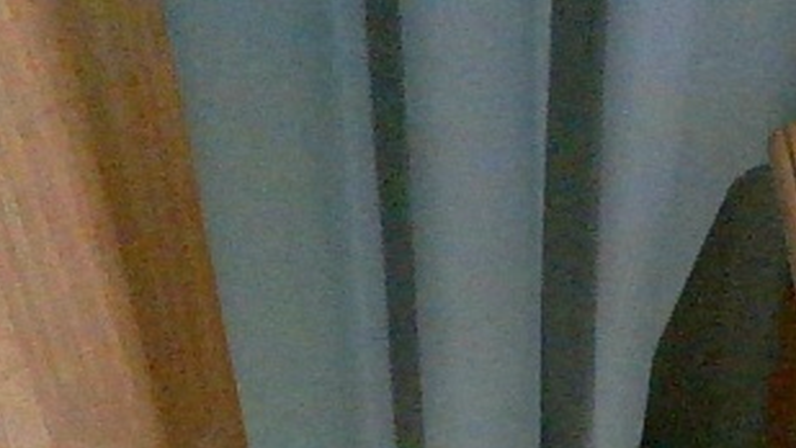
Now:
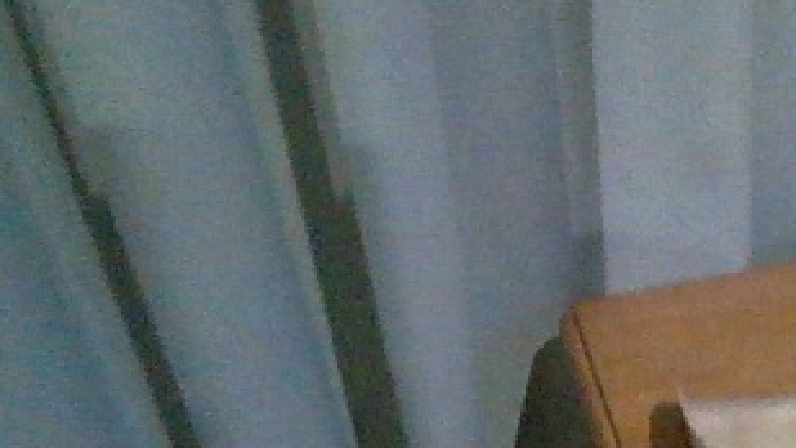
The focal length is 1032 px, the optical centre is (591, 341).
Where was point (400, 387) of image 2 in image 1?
[603, 150]
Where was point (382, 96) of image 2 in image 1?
out of view
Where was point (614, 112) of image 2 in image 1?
out of view
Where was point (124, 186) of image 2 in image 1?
out of view
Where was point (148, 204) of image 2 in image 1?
out of view
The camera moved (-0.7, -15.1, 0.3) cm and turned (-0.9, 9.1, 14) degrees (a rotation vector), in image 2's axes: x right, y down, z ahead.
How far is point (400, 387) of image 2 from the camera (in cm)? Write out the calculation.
Match in image 1: (603, 150)
Lens distortion: small
Corrected for the turn = (603, 150) rotated by (0.9, -9.1, -14) degrees = (390, 153)
Shift in y = 153 − 387 = -234 px
Pixels from centre = 153 − 341 = -188 px
Depth = (focal length × move down − pixels from centre × move ahead) / shift = (1032 × (-15.1) − (-188) × 0.3) / (-234) = (-15583.2 − (-56.4)) / (-234) = -15526.8 / (-234) = 66.4 cm
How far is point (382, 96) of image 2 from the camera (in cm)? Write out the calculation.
Match in image 1: out of view, so can't triangulate
Depth ≈ 55.4 cm
